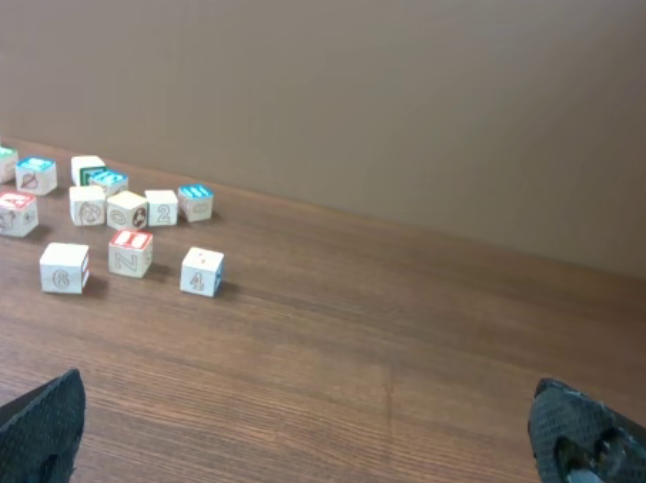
the cube @ [63, 260] distance to camera ... 364mm.
the cube @ [63, 260] left or right of hand ... Left.
